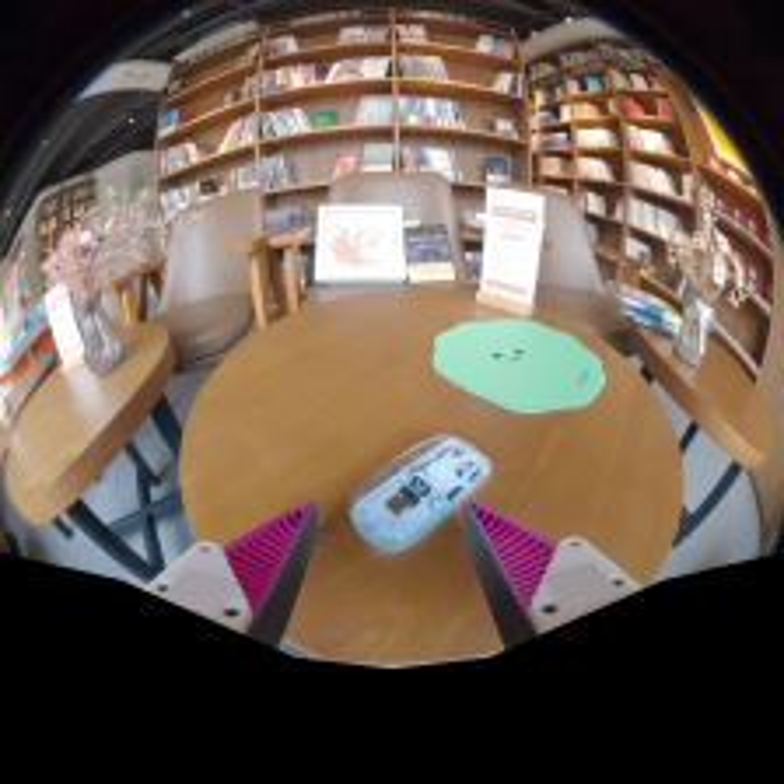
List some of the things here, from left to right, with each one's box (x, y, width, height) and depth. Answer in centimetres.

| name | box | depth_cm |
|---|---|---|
| brown leather chair | [154, 189, 108, 182] | 93.1 |
| wooden side table | [182, 287, 500, 378] | 30.2 |
| brown leather chair | [304, 172, 165, 136] | 96.0 |
| white framed picture | [315, 203, 91, 81] | 94.5 |
| book | [332, 154, 25, 24] | 164.8 |
| book | [402, 224, 53, 60] | 95.1 |
| green mouse pad | [434, 318, 172, 95] | 36.3 |
| white sign stand | [476, 189, 70, 126] | 45.4 |
| book | [486, 158, 25, 28] | 159.7 |
| brown leather chair | [504, 186, 130, 168] | 105.9 |

